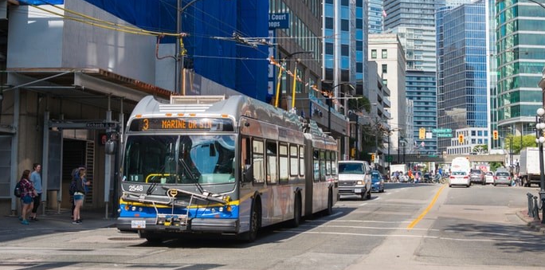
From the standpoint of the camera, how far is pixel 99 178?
28459 millimetres

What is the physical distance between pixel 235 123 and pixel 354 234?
5.67m

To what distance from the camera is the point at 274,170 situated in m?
17.5

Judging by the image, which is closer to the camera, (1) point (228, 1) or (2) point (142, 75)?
(2) point (142, 75)

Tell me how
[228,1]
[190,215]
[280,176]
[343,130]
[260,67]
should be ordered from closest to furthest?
[190,215], [280,176], [228,1], [260,67], [343,130]

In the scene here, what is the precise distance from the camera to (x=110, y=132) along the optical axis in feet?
74.4

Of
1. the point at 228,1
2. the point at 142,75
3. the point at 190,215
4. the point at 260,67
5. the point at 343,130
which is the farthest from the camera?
the point at 343,130

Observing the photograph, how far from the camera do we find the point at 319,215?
2583 cm

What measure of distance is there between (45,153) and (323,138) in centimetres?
964

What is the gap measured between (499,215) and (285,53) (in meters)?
33.2

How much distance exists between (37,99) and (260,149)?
10.5 meters

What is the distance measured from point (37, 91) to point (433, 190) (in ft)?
119

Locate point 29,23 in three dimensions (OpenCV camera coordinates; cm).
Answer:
(-781, -358, 2215)

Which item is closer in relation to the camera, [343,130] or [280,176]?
[280,176]

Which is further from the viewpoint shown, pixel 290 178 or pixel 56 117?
pixel 56 117

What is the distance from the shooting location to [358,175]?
3691cm

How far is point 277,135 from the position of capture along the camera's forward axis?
18.0m

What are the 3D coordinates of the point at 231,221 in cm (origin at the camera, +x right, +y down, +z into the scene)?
(-84, 177, 1418)

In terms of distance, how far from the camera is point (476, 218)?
86.0 ft

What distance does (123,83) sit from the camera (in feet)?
77.3

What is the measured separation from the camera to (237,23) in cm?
4732

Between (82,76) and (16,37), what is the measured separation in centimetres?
281

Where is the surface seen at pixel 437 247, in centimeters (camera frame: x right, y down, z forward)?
(373, 255, 1566)
